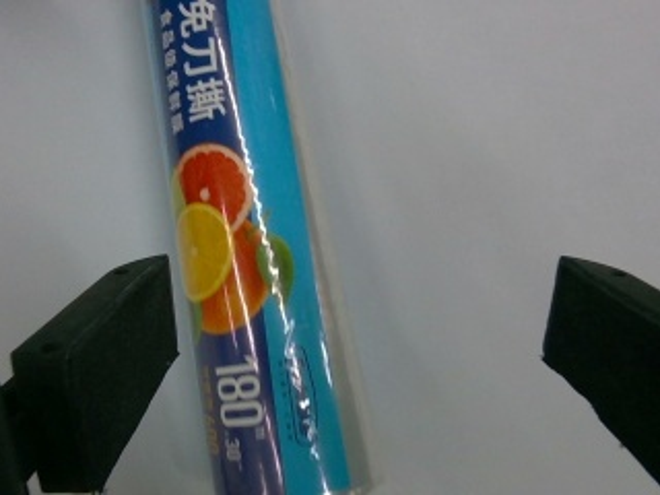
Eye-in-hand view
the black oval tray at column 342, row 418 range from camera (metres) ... no black oval tray in this image
the roll at column 236, row 256 camera depth (metres) ... 0.14
distance camera to the point at column 246, row 298 (metres) ... 0.14
